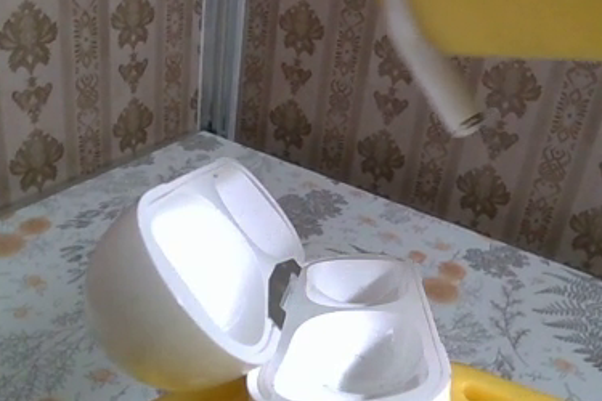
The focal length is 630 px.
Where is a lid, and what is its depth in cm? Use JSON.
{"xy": [191, 299], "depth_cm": 5.7}
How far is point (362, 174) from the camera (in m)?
0.85
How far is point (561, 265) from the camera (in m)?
0.68
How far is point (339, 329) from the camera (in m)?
0.07
